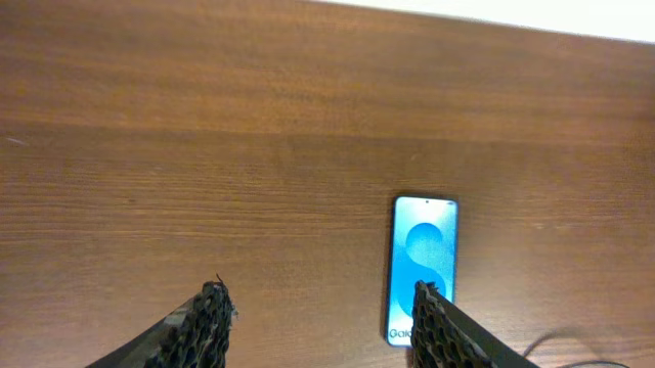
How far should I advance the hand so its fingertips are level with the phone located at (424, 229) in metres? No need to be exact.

0.23 meters

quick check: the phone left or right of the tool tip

right

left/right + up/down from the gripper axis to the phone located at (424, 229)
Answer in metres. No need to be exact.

0.10 meters right, 0.13 meters down

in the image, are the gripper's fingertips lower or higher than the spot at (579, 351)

higher

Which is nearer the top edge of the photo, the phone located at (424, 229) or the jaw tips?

the phone located at (424, 229)

